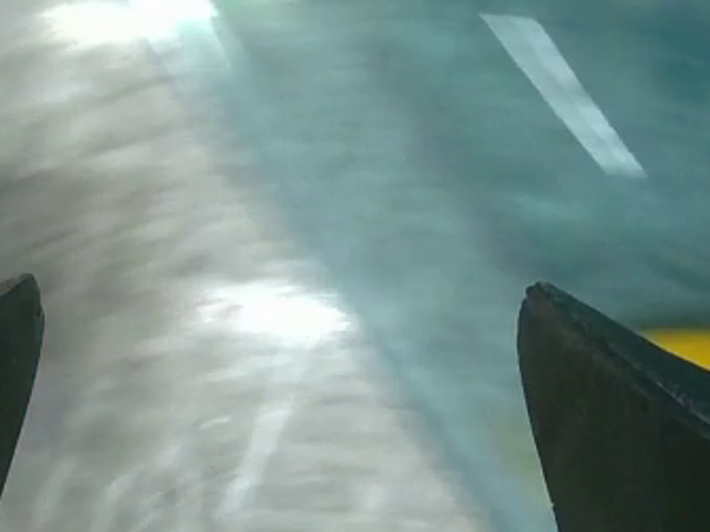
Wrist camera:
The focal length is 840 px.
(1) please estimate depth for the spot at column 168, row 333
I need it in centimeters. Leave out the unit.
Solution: 36.3
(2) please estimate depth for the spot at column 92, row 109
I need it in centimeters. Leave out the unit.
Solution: 34.8
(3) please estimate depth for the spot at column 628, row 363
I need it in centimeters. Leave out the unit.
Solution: 10.8
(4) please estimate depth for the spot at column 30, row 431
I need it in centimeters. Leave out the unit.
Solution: 39.1
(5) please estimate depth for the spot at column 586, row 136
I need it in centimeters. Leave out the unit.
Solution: 30.5
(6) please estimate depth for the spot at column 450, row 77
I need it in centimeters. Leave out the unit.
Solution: 31.1
